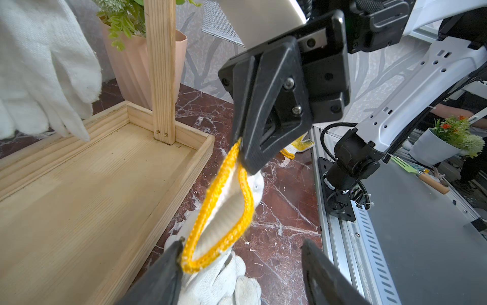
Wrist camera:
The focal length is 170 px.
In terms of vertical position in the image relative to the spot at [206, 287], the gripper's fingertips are further up.
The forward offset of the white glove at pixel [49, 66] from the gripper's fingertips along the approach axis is 12.2 cm.
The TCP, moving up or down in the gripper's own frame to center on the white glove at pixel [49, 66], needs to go 8.3 cm up.
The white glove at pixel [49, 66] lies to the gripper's left.
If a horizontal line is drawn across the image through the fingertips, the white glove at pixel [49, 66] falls above it.
